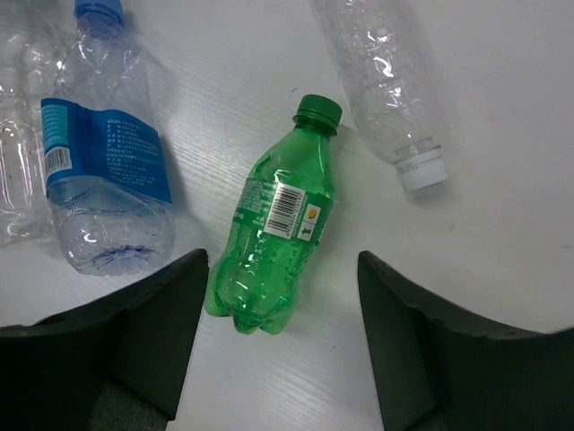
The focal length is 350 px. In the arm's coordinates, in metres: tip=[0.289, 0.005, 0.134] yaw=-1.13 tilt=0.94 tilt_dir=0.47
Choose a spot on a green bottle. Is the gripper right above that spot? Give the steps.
Green bottle: pixel (285, 202)
Where the gripper would land: (290, 251)
Offset right in the image ≈ -0.002 m
Offset up in the image ≈ 0.030 m
Image right, in the arm's axes = (cos(yaw), sin(yaw)) = (cos(-1.13), sin(-1.13)) = (0.427, -0.904)
Image up, in the arm's axes = (-sin(yaw), cos(yaw)) = (0.904, 0.427)
Move = offset right × image right + offset up × image up = -0.002 × (0.427, -0.904) + 0.030 × (0.904, 0.427) = (0.026, 0.015) m
New position = tip + move = (0.289, 0.005) + (0.026, 0.015) = (0.315, 0.020) m
Length of the move = √(0.026² + 0.015²) = 0.030 m
Lined up (within 0.02 m)? 0.030 ≥ 0.02, so no
